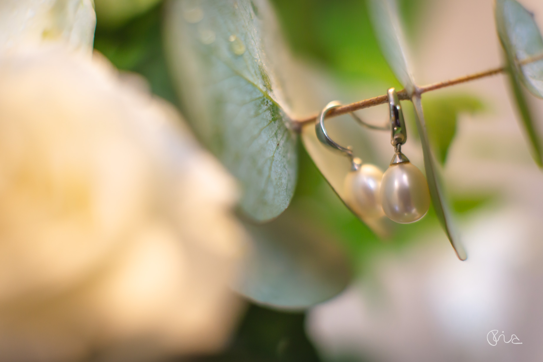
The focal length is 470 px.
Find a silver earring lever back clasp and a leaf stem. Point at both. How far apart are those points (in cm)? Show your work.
Silver earring lever back clasp: pixel (397, 127), depth: about 7.7 cm
Leaf stem: pixel (399, 93), depth: about 7.8 cm
Offset across the image: about 0.6 cm
Depth offset = 7.8 - 7.7 = 0.1 cm
Distance = sqrt(offset across the image^2 + depth offset^2) = sqrt(0.6^2 + 0.1^2) = 0.6 cm
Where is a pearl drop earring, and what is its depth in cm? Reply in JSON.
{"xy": [403, 176], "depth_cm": 7.7}
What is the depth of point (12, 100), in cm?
8.9
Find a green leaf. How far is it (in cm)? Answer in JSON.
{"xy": [436, 182], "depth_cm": 6.9}
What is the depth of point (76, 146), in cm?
9.7
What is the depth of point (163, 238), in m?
0.110
